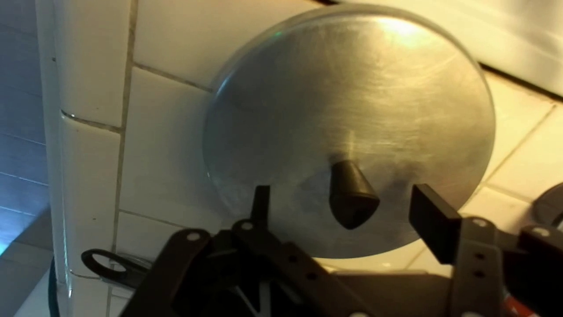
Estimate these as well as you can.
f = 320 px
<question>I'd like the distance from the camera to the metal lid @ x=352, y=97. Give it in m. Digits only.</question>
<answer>0.146</answer>
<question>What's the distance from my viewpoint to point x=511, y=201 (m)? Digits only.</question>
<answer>0.211</answer>
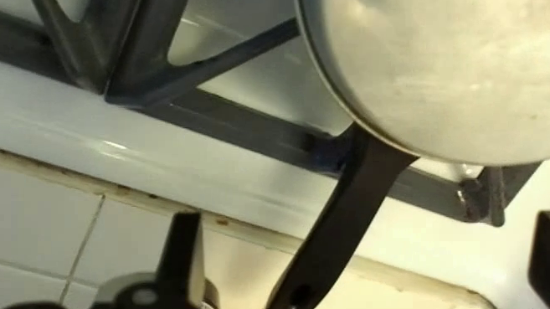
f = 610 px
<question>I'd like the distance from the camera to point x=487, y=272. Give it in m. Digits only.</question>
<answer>0.382</answer>
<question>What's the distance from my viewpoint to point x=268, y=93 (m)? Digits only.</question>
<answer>0.303</answer>
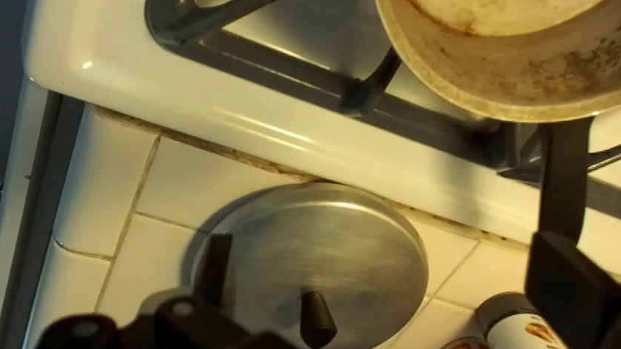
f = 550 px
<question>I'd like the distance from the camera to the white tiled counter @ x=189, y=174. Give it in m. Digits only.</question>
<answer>0.318</answer>
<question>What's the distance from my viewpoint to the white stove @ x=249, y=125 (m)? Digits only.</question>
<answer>0.308</answer>
